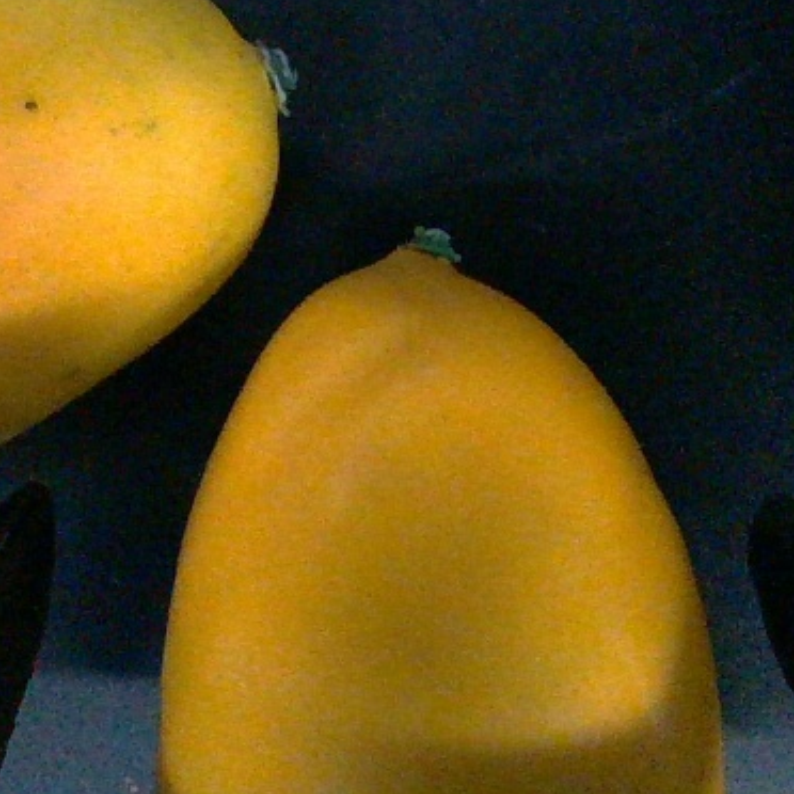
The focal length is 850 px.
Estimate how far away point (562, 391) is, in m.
0.080
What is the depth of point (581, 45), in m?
0.124
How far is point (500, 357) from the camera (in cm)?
8.0
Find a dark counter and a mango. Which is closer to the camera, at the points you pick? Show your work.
Dark counter: pixel (609, 65), depth ≈ 12.3 cm
Mango: pixel (438, 579), depth ≈ 7.3 cm
Depths: 7.3 < 12.3
Closer to the camera: mango
